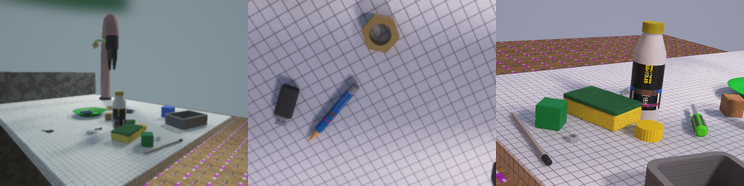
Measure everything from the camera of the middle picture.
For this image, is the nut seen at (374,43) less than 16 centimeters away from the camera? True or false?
false
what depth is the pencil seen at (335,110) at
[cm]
34.5 centimeters
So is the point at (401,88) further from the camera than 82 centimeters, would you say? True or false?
false
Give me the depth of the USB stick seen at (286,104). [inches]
13.6 inches
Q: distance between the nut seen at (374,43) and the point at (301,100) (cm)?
10.5 centimeters
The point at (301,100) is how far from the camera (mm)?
353 millimeters
